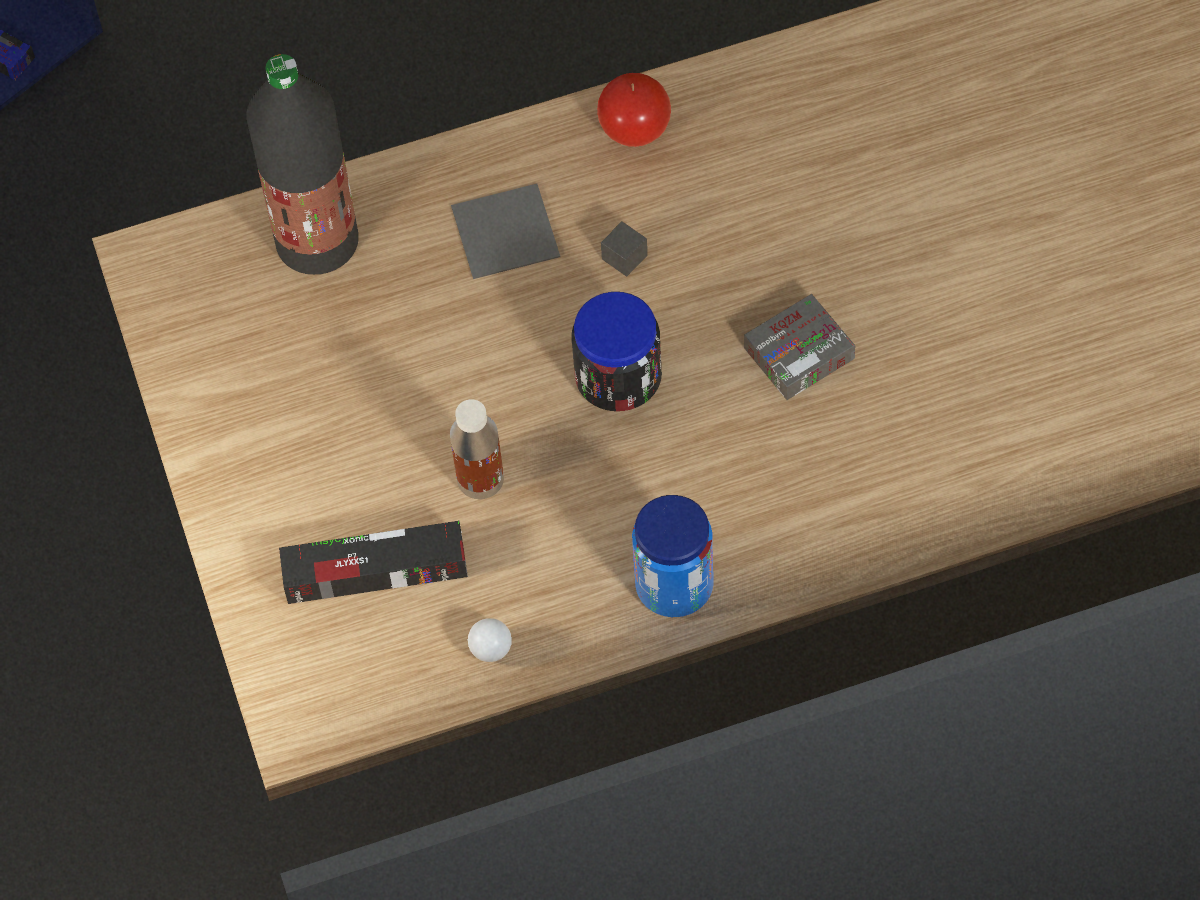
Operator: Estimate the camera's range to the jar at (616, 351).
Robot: Roughly 3.39 meters from the viewpoint.
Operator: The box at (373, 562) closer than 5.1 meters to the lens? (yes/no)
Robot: yes
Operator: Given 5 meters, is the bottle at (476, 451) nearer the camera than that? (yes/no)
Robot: yes
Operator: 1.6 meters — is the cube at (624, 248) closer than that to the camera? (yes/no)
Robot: no
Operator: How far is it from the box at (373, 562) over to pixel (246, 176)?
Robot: About 1.26 meters.
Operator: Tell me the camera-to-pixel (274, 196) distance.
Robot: Its depth is about 3.46 meters.
